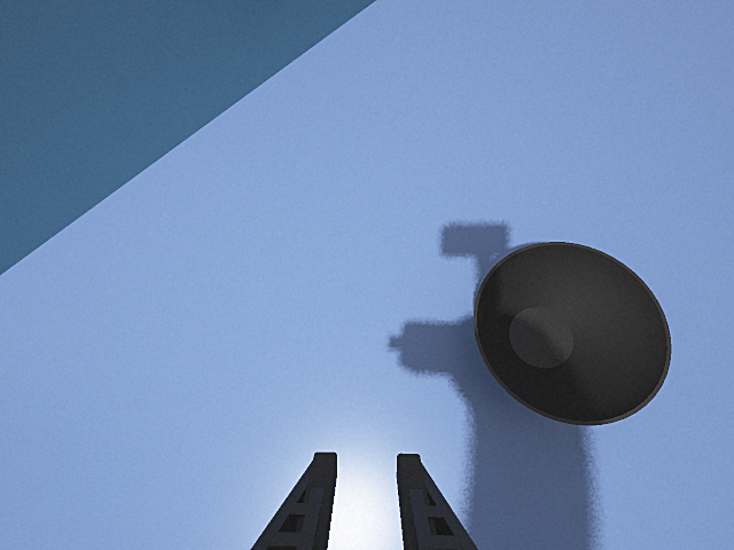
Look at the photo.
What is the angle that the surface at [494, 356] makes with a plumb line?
34°.
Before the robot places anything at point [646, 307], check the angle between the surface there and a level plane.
69°.
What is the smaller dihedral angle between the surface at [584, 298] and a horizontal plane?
50°.
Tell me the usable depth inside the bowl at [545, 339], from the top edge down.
5cm.
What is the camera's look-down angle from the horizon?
70°.
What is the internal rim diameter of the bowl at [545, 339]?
12cm.
